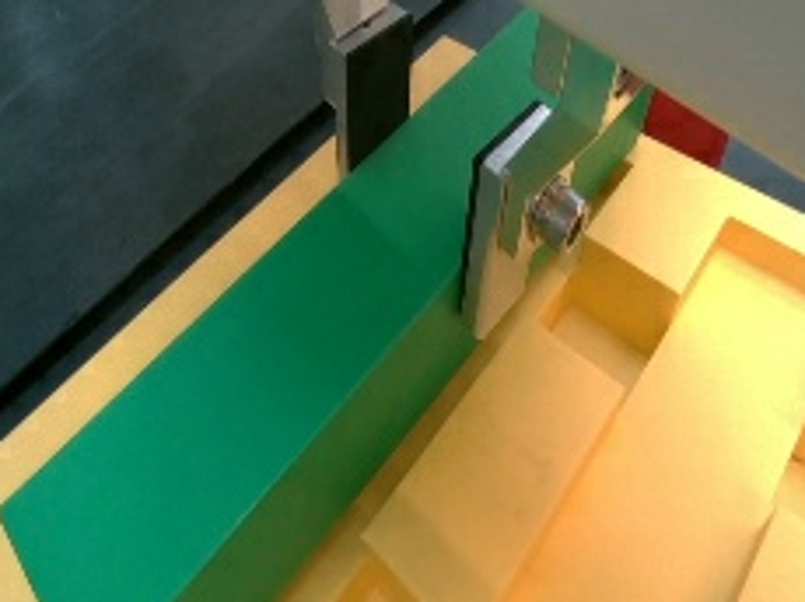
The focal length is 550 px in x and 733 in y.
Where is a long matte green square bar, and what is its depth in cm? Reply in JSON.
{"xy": [166, 530], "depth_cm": 9.9}
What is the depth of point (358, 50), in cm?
12.9
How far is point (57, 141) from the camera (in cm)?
24.6
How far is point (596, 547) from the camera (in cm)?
13.9
